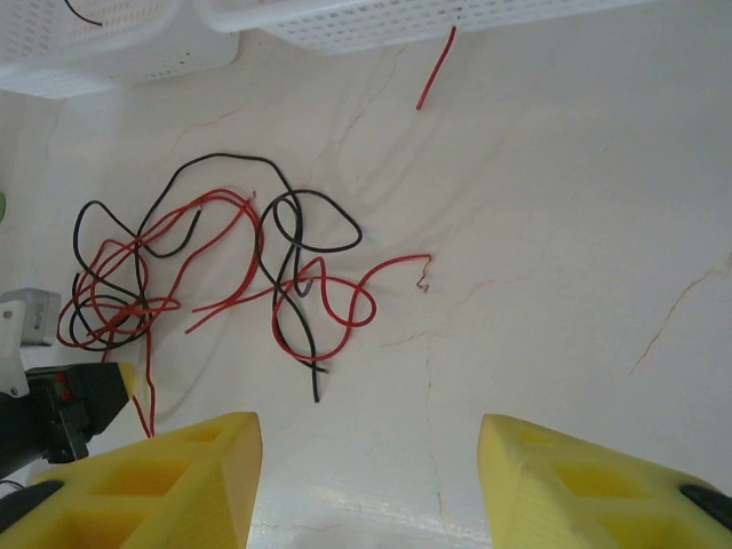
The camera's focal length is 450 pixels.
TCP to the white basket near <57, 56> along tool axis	12.8in.
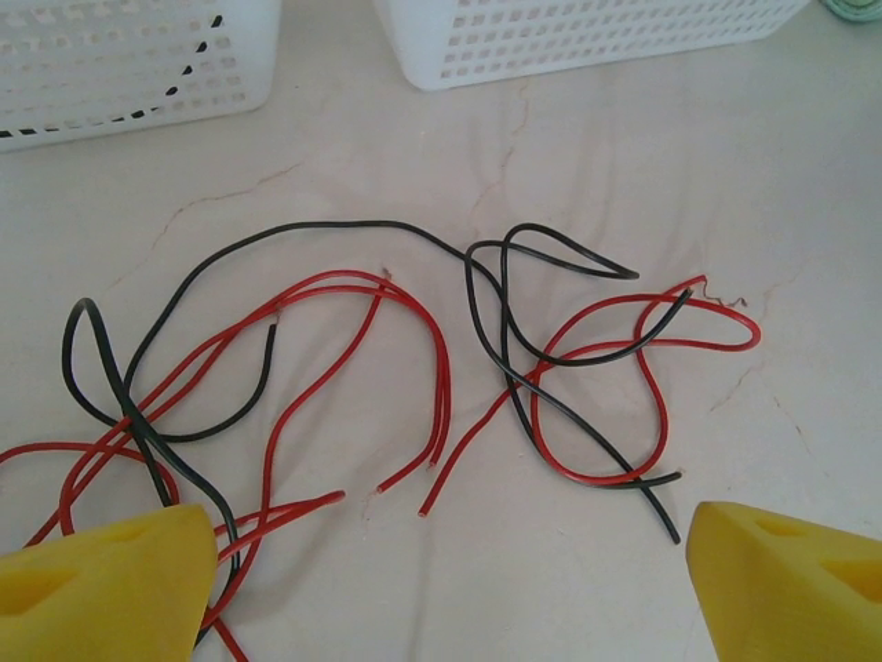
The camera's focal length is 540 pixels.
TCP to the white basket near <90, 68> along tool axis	7.8in.
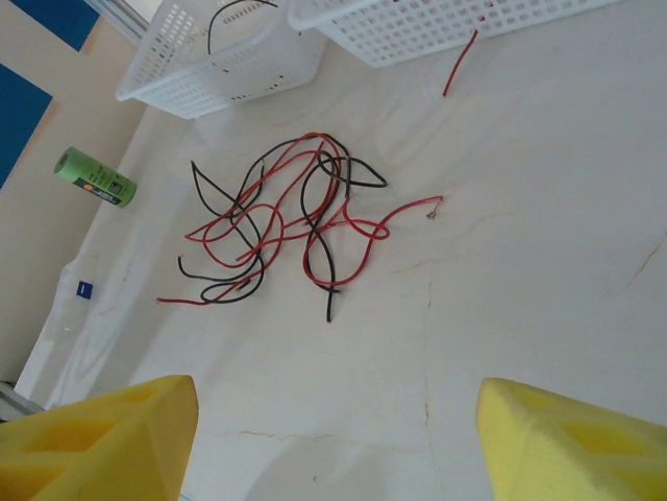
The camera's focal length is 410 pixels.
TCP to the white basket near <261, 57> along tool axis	17.0in.
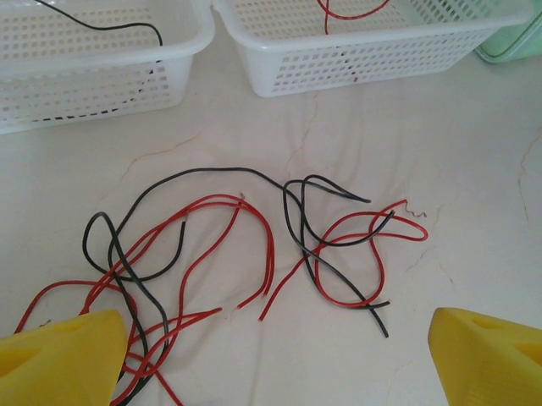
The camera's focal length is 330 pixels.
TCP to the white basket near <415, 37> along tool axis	11.5in.
